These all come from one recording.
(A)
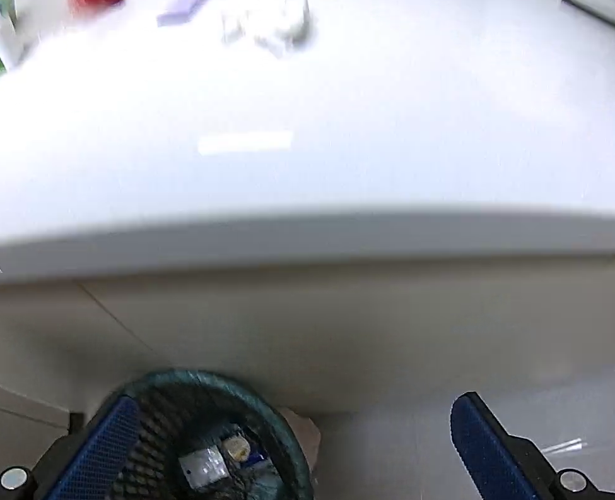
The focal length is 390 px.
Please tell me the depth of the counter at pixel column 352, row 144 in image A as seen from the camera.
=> 166 mm
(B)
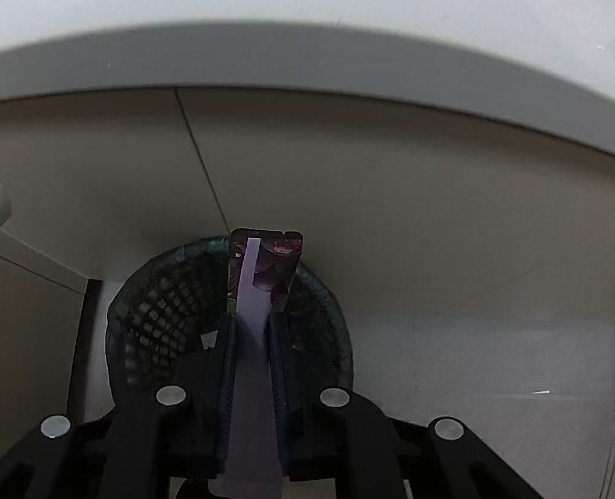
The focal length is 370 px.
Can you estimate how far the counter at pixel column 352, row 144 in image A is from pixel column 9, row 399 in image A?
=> 788 mm
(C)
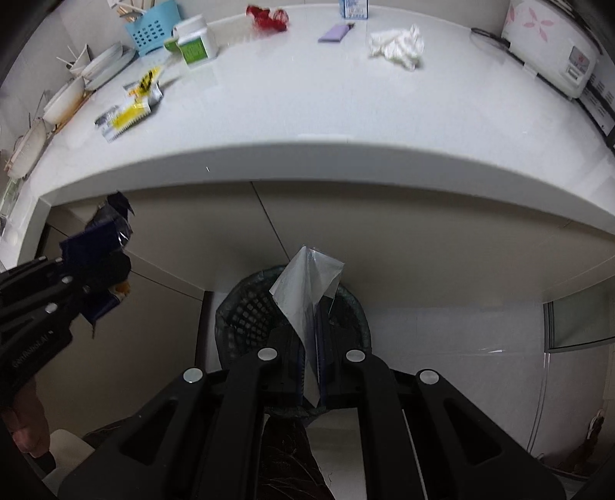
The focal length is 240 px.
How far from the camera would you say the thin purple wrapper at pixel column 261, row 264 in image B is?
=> 131 mm
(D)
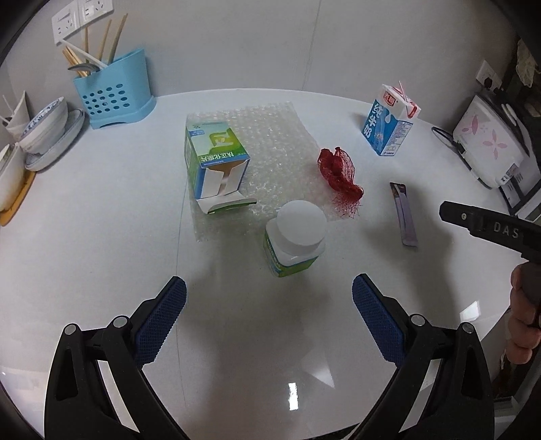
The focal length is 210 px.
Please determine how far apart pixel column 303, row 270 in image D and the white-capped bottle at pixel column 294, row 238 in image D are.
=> 70 mm
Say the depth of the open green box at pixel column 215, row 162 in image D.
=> 177 mm
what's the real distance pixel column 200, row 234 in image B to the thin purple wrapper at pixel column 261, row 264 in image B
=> 299 mm
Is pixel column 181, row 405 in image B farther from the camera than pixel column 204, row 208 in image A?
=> no
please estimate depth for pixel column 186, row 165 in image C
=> 150 mm
